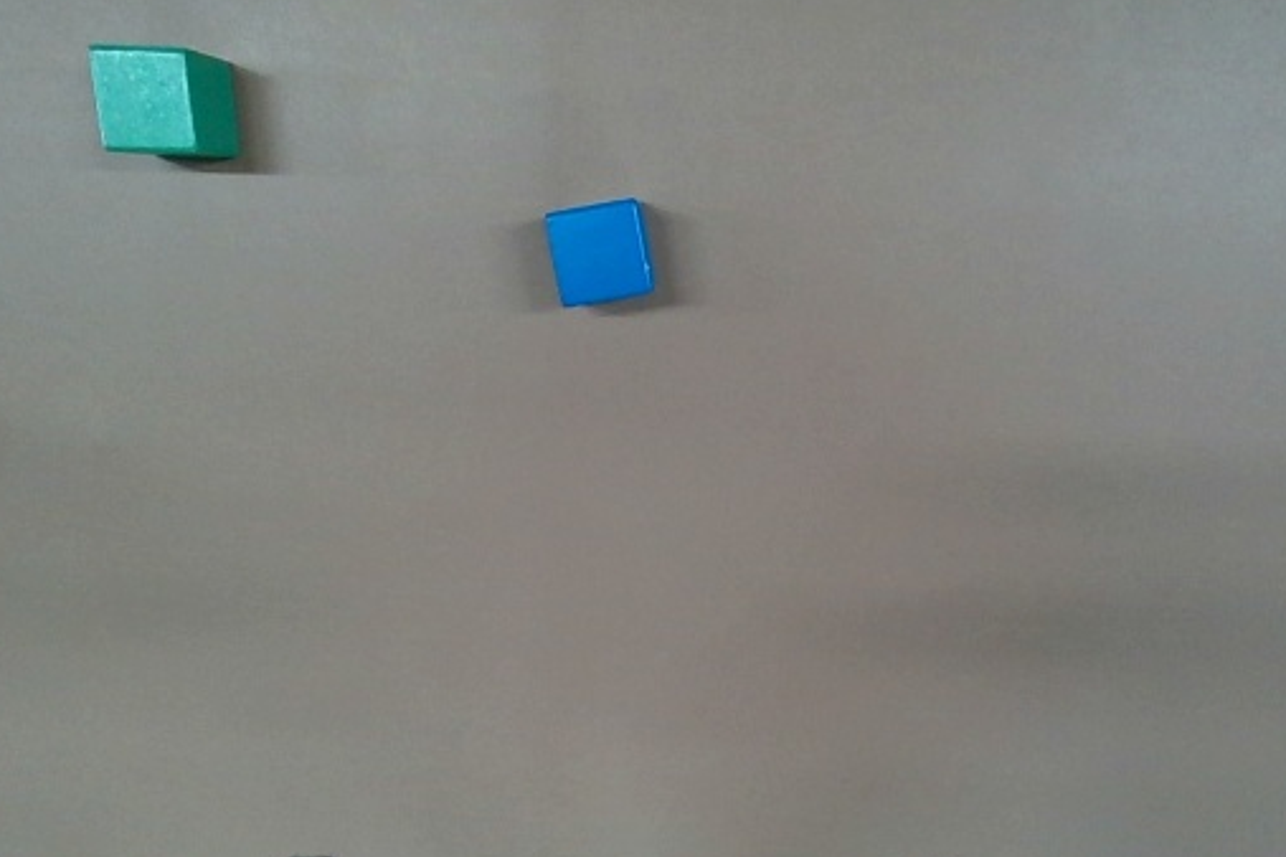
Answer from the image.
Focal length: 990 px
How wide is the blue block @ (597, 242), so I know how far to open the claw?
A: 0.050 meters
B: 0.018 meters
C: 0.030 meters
A
